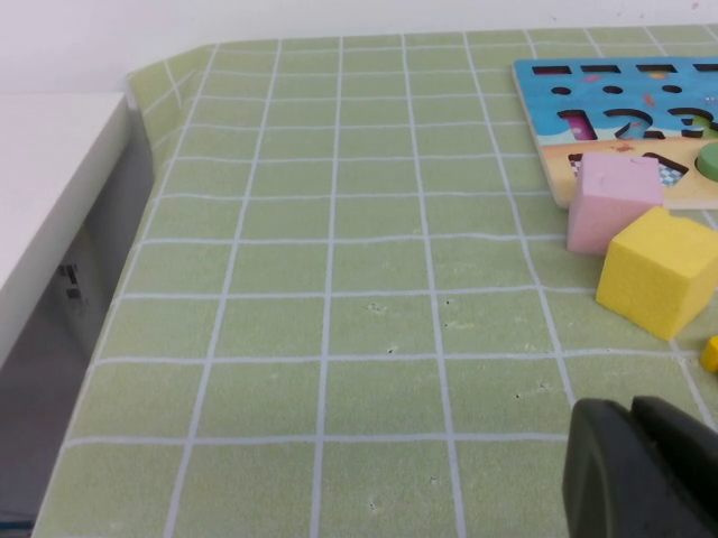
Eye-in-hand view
**Question:** How far away from the viewer does the surface at (611, 456) sit (millimetres)?
**Answer:** Approximately 92 millimetres

**Question:** Say the depth of the white ledge located at (45, 201). I need it in millimetres.
**Answer:** Approximately 452 millimetres

**Question:** What's the camera's distance to the surface at (504, 498) (millimetres)?
**Answer:** Approximately 241 millimetres

**Question:** Say whether the surface at (222, 436) sits closer to the lens than the surface at (126, 241) does. Write 1 for yes and 0 for no.
**Answer:** 1

